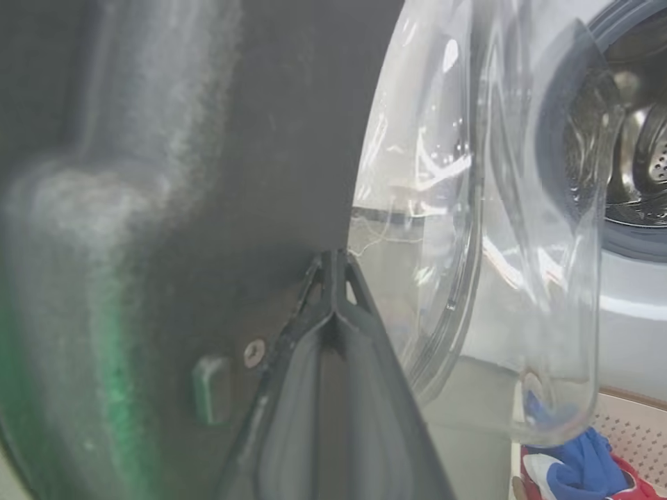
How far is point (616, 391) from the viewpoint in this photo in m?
0.460

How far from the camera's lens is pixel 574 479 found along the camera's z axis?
0.368 metres

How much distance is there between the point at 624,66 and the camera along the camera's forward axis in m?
0.614

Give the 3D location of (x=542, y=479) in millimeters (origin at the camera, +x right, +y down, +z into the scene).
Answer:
(228, 252, 365)

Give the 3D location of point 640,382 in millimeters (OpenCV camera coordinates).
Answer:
(477, 208, 509)

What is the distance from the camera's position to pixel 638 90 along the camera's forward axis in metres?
0.627

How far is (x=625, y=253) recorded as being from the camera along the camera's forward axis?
0.446m

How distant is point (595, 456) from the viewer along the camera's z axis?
15.12 inches

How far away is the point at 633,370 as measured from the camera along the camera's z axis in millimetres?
503

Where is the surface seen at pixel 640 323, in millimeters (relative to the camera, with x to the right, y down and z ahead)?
(432, 104, 462)

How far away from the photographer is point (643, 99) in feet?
2.067

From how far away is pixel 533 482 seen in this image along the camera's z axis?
0.377m
